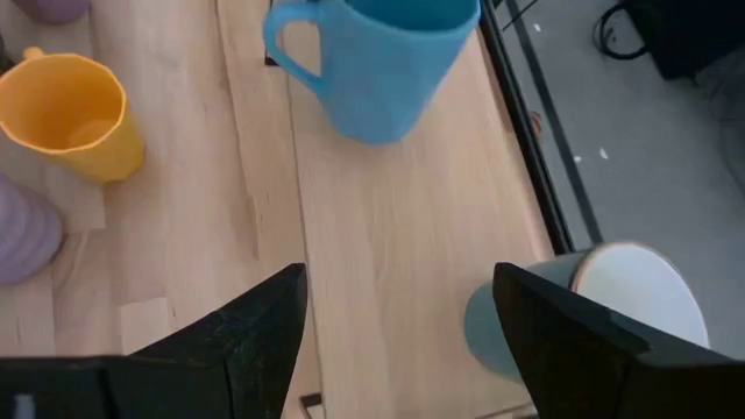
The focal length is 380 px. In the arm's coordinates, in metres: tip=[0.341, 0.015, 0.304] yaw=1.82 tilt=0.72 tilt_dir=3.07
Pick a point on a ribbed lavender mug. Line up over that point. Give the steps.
Ribbed lavender mug: pixel (29, 217)
Spot straight below the gripper: (317, 311)
Gap right in the picture ≈ -0.225 m
Gap up in the picture ≈ 0.073 m
Picture right, in the arm's axes = (cos(yaw), sin(yaw)) = (cos(1.82), sin(1.82)) = (-0.247, 0.969)
Picture up, in the arm's axes = (-sin(yaw), cos(yaw)) = (-0.969, -0.247)
Move = gap right × picture right + gap up × picture up = -0.225 × (-0.247, 0.969) + 0.073 × (-0.969, -0.247) = (-0.015, -0.236) m
Goal = tip + move = (0.341, 0.015) + (-0.015, -0.236) = (0.326, -0.221) m
Length of the move = √((-0.015)² + (-0.236)²) = 0.236 m
Already lined up (within 0.02 m)? 0.236 ≥ 0.02, so no
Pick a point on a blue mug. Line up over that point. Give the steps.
Blue mug: pixel (391, 40)
Spot straight below the gripper: (317, 311)
Gap right in the picture ≈ 0.013 m
Gap up in the picture ≈ 0.128 m
Picture right, in the arm's axes = (cos(yaw), sin(yaw)) = (cos(1.82), sin(1.82)) = (-0.247, 0.969)
Picture up, in the arm's axes = (-sin(yaw), cos(yaw)) = (-0.969, -0.247)
Move = gap right × picture right + gap up × picture up = 0.013 × (-0.247, 0.969) + 0.128 × (-0.969, -0.247) = (-0.127, -0.019) m
Goal = tip + move = (0.341, 0.015) + (-0.127, -0.019) = (0.214, -0.004) m
Length of the move = √((-0.127)² + (-0.019)²) = 0.128 m
Already lined up (within 0.02 m)? 0.128 ≥ 0.02, so no
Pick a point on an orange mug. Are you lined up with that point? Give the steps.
Orange mug: pixel (65, 116)
Spot straight below the gripper: (317, 311)
Gap right in the picture ≈ -0.236 m
Gap up in the picture ≈ 0.181 m
Picture right, in the arm's axes = (cos(yaw), sin(yaw)) = (cos(1.82), sin(1.82)) = (-0.247, 0.969)
Picture up, in the arm's axes = (-sin(yaw), cos(yaw)) = (-0.969, -0.247)
Move = gap right × picture right + gap up × picture up = -0.236 × (-0.247, 0.969) + 0.181 × (-0.969, -0.247) = (-0.117, -0.273) m
Goal = tip + move = (0.341, 0.015) + (-0.117, -0.273) = (0.224, -0.258) m
Length of the move = √((-0.117)² + (-0.273)²) = 0.297 m
Lined up (within 0.02 m)? 0.297 ≥ 0.02, so no
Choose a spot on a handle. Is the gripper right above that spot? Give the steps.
Handle: pixel (281, 18)
Spot straight below the gripper: (317, 311)
Gap right in the picture ≈ -0.044 m
Gap up in the picture ≈ 0.149 m
Picture right, in the arm's axes = (cos(yaw), sin(yaw)) = (cos(1.82), sin(1.82)) = (-0.247, 0.969)
Picture up, in the arm's axes = (-sin(yaw), cos(yaw)) = (-0.969, -0.247)
Move = gap right × picture right + gap up × picture up = -0.044 × (-0.247, 0.969) + 0.149 × (-0.969, -0.247) = (-0.134, -0.079) m
Goal = tip + move = (0.341, 0.015) + (-0.134, -0.079) = (0.207, -0.064) m
Length of the move = √((-0.134)² + (-0.079)²) = 0.156 m
Lined up (within 0.02 m)? 0.156 ≥ 0.02, so no
